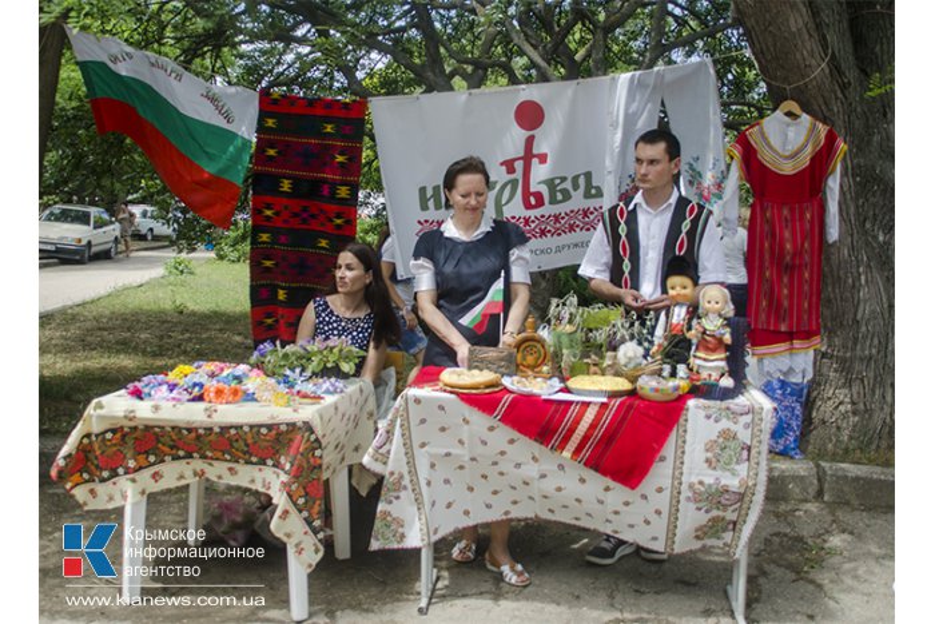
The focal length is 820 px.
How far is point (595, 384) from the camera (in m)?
3.062
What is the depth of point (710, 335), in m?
2.996
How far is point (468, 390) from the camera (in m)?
3.090
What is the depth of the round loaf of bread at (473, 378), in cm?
311.3
